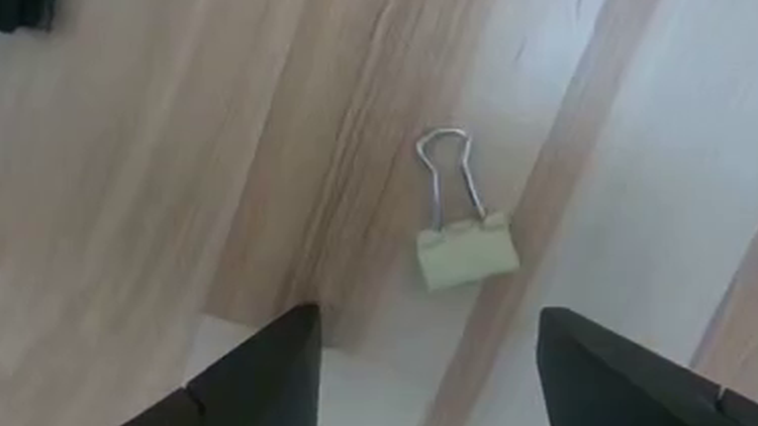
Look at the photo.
Gripper needs to face the clip near (463, 245). What's the shift across and up/down?
0.005 m right, 0.014 m up

If I'm looking through this camera, how far away is the clip near (463, 245)?
0.106 m

